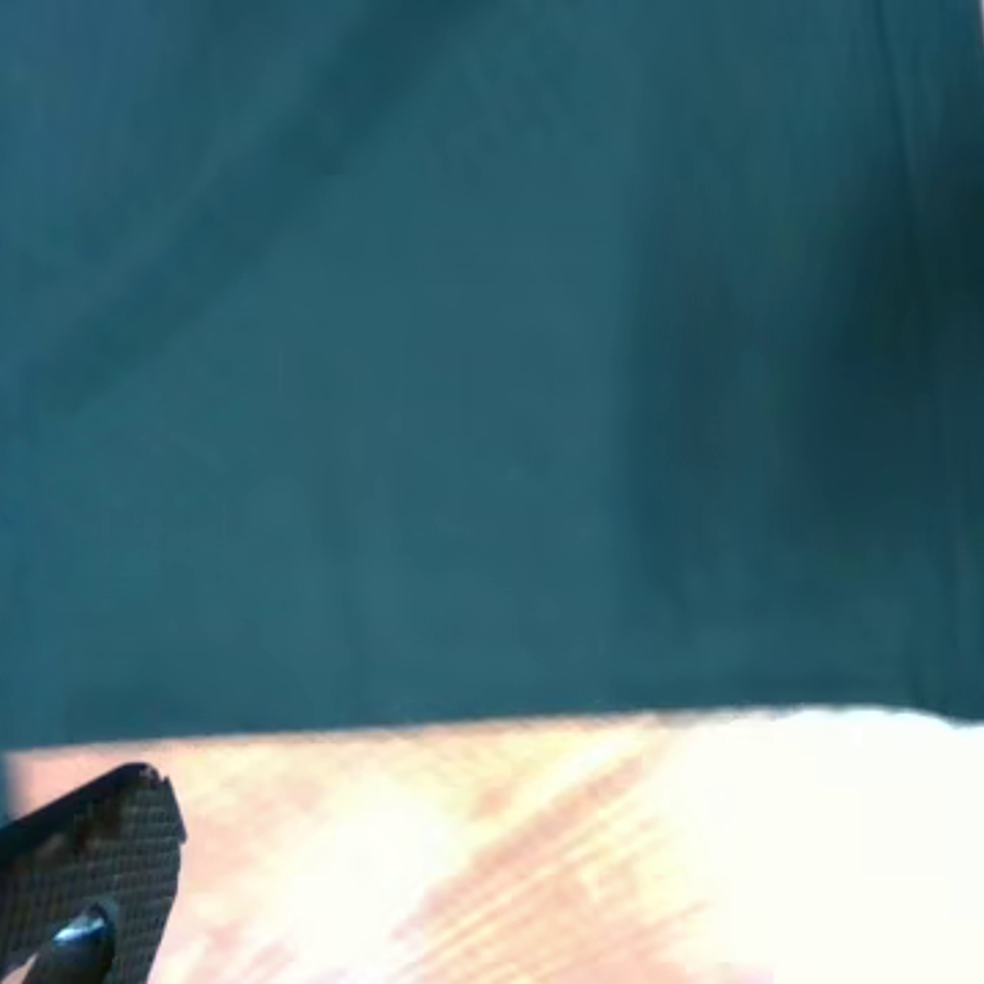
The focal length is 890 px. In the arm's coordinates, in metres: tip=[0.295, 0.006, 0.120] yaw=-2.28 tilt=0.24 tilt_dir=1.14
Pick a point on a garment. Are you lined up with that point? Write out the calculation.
Garment: pixel (375, 359)
Where the gripper would land: (724, 381)
Error right in the image ≈ -0.089 m
Error up in the image ≈ -0.004 m
Image right, in the arm's axes = (cos(yaw), sin(yaw)) = (cos(-2.28), sin(-2.28)) = (-0.651, -0.759)
Image up, in the arm's axes = (-sin(yaw), cos(yaw)) = (0.759, -0.651)
Move = error right × image right + error up × image up = -0.089 × (-0.651, -0.759) + (-0.004) × (0.759, -0.651) = (0.055, 0.070) m
Target = tip + move = (0.295, 0.006) + (0.055, 0.070) = (0.350, 0.076) m
Length of the move = √(0.055² + 0.070²) = 0.089 m
Lined up (within 0.02 m)? 0.089 ≥ 0.02, so no
